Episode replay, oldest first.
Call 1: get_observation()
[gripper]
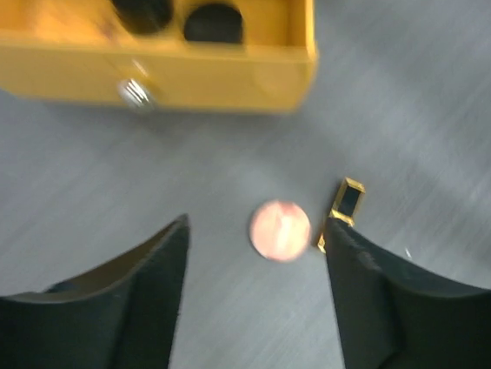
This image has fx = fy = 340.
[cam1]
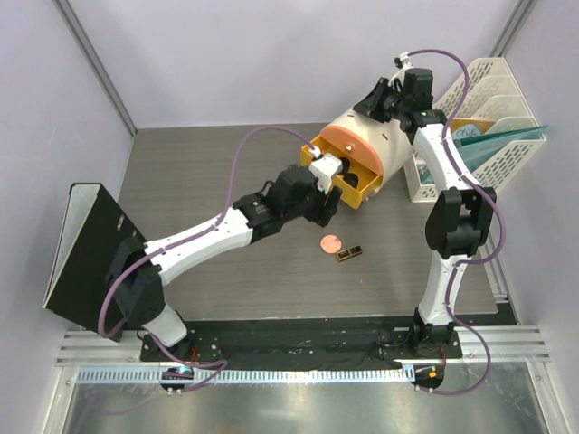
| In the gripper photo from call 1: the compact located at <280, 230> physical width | 6 centimeters. |
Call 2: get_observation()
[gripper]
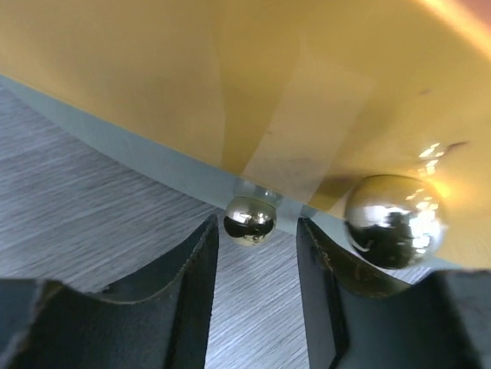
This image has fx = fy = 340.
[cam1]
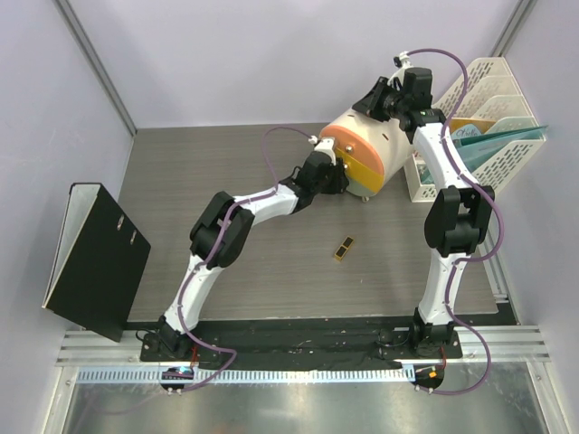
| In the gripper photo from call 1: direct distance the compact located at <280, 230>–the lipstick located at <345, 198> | 7 centimeters. |
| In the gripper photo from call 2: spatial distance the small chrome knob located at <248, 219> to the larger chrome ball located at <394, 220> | 7 centimeters. |
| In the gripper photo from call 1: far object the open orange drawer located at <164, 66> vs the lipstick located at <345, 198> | The lipstick. |
